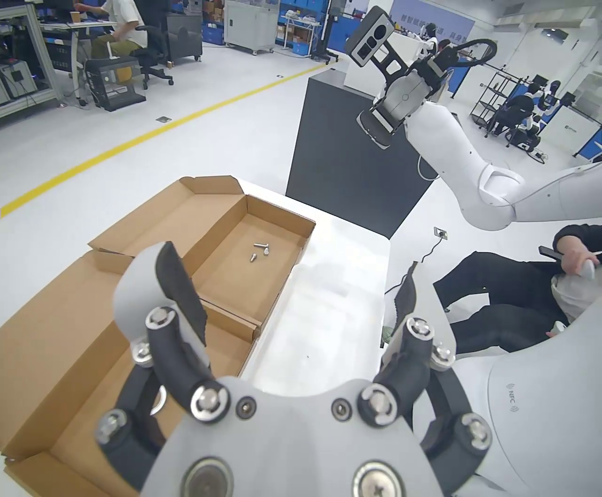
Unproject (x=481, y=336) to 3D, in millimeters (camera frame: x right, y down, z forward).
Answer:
(756, 339, 860)

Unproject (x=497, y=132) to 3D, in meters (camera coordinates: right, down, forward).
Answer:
(4.134, -2.407, 4.235)

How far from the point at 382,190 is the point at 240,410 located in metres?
1.32

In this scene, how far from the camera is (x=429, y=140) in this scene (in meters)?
0.43

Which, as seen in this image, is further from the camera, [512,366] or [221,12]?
[221,12]

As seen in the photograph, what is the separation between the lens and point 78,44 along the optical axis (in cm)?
199.5

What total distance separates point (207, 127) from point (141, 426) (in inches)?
115.35

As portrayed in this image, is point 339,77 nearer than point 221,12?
Yes

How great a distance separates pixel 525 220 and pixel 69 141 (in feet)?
9.70

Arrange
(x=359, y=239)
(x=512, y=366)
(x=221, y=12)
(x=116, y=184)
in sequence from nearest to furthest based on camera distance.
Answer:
1. (x=512, y=366)
2. (x=359, y=239)
3. (x=116, y=184)
4. (x=221, y=12)

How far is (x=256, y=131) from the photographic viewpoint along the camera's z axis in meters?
2.65

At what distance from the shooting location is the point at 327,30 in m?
4.84

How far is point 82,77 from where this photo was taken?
2157mm

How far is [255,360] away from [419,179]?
3.713 ft

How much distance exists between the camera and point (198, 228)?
0.54 metres

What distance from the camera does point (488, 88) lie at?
13.755 feet

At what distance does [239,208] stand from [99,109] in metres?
2.88

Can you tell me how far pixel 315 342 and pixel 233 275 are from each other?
24.2 centimetres

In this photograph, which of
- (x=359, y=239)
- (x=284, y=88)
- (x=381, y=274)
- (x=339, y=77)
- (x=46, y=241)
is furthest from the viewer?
(x=284, y=88)

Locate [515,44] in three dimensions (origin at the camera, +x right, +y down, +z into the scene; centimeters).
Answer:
(484.0, -452.5, 416.7)

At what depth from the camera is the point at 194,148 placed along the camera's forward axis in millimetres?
2157

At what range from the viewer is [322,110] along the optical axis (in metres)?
1.07

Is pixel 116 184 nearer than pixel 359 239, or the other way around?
pixel 359 239
